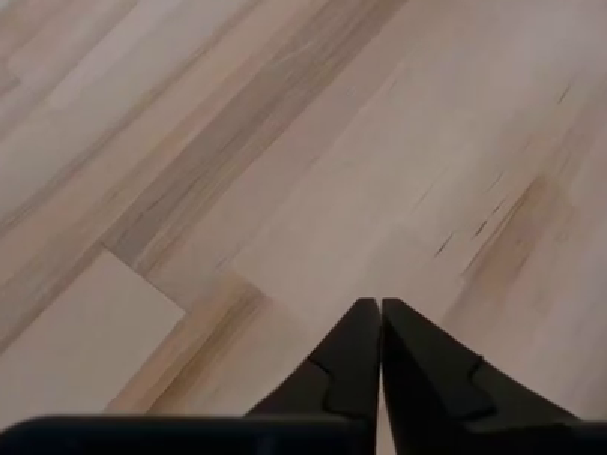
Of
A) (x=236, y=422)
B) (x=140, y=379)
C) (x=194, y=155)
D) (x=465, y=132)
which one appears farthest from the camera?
(x=465, y=132)

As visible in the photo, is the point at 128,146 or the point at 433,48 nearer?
the point at 128,146

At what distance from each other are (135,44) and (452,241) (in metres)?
0.172

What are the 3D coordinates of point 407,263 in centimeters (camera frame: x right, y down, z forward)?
(5.0, 1.7, 22.9)

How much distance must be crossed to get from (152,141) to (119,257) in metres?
0.052

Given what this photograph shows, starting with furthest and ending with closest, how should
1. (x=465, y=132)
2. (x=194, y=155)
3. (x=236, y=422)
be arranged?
(x=465, y=132), (x=194, y=155), (x=236, y=422)

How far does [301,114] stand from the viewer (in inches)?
9.13

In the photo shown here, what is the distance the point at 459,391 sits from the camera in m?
0.063

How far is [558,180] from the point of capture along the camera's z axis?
253mm

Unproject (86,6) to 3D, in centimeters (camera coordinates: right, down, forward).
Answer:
(-9.4, -9.6, 22.1)

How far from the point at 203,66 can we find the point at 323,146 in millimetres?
65

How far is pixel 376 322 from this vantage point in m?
0.089

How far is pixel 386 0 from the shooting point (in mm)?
252

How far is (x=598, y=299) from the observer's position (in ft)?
0.806

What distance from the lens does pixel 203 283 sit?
0.210m

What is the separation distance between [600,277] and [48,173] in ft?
0.887

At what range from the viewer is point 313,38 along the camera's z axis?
0.240m

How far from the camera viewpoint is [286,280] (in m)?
0.217

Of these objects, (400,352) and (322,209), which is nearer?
(400,352)

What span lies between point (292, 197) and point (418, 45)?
10.7 cm

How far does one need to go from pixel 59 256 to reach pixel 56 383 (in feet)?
0.164

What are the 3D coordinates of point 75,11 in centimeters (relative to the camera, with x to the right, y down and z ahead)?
(-9.8, -9.4, 21.9)

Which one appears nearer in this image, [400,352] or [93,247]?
[400,352]
